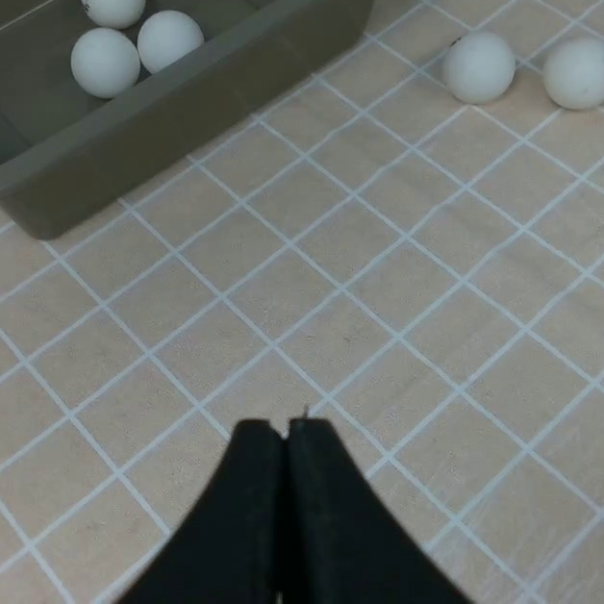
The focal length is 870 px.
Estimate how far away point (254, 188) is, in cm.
48.3
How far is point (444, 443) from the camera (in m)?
0.394
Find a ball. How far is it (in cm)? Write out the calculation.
Location: (477, 66)
Edge pixels: (458, 41), (499, 95)
Size in the image = sqrt((499 - 458)^2 + (95 - 41)^2) = 68 px
Real size ≈ 3.8 cm
Distance = focal length * real size / size in the image = 870 * 3.8 / 68 = 48.6 cm
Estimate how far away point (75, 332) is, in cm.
43.9
